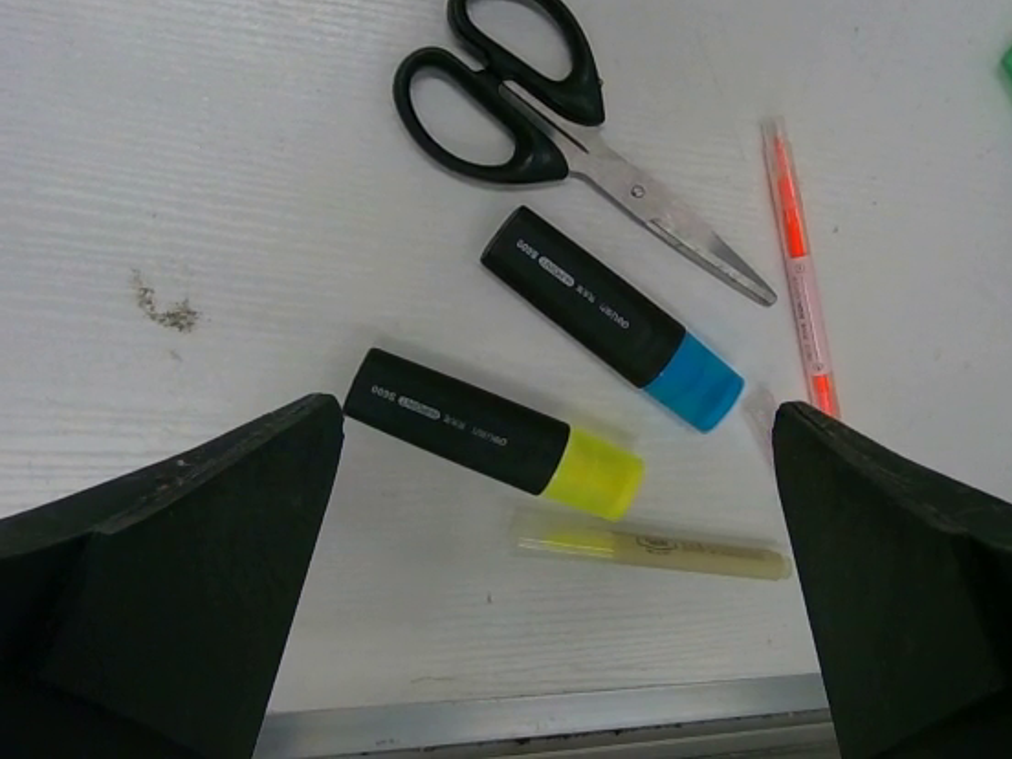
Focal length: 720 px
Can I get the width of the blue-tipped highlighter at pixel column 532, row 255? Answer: Somewhere near 2.6 cm.
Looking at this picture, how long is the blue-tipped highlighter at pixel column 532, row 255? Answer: I'd say 10.5 cm.
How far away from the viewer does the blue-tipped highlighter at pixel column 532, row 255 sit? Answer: Around 23.4 cm.
